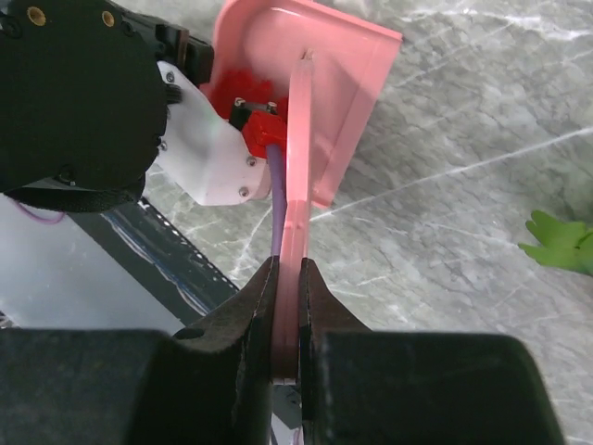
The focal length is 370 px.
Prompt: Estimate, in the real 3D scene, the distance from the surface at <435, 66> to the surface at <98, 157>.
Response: 220 millimeters

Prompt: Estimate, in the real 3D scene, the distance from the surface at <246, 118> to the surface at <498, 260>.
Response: 224 millimeters

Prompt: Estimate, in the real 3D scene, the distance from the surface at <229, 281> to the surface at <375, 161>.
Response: 221 millimeters

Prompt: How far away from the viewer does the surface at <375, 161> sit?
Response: 289 millimeters

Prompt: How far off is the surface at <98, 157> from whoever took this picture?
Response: 108 millimeters

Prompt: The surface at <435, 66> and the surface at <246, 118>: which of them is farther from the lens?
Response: The surface at <435, 66>

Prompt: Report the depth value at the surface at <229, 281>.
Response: 414 millimeters

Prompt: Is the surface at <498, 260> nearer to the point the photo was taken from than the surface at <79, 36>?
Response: No

